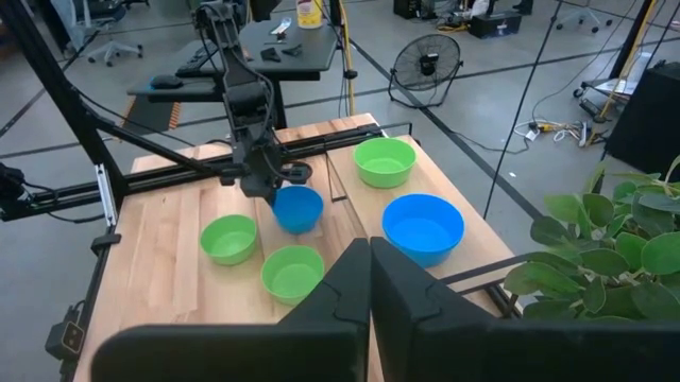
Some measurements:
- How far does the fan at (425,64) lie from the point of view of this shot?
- 2837 mm.
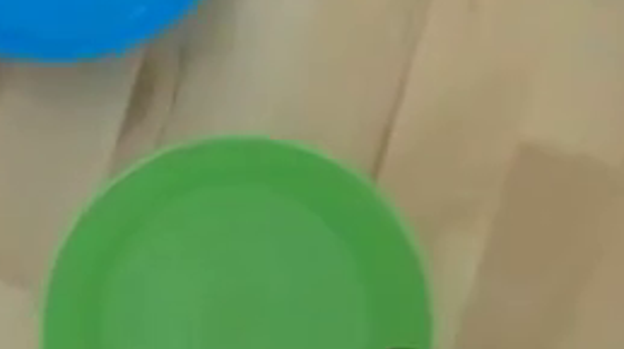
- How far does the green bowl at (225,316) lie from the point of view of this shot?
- 272 mm.
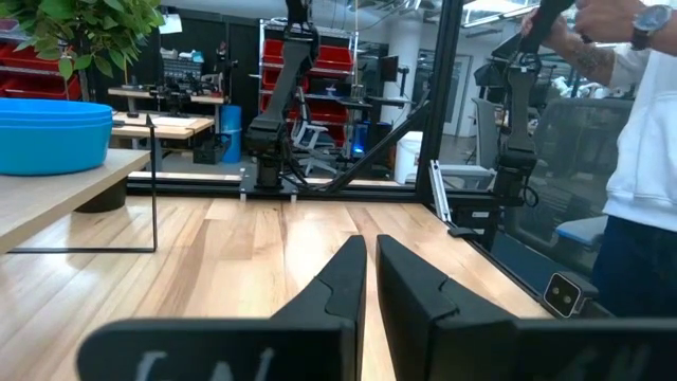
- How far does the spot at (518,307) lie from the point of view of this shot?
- 453 mm.
